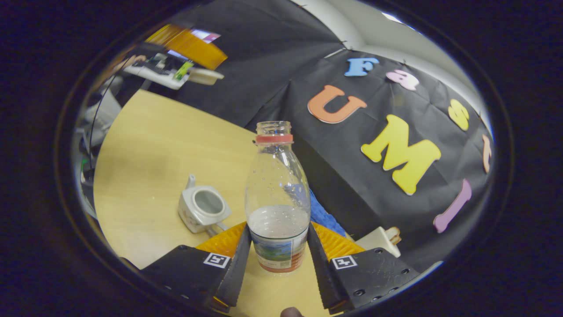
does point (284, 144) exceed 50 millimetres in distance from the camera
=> yes
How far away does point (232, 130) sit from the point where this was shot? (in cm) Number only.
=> 75.1
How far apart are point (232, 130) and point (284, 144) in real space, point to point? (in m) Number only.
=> 0.726
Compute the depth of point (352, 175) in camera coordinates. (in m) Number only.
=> 0.609
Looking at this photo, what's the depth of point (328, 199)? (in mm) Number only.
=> 657
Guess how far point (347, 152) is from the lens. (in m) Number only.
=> 0.658
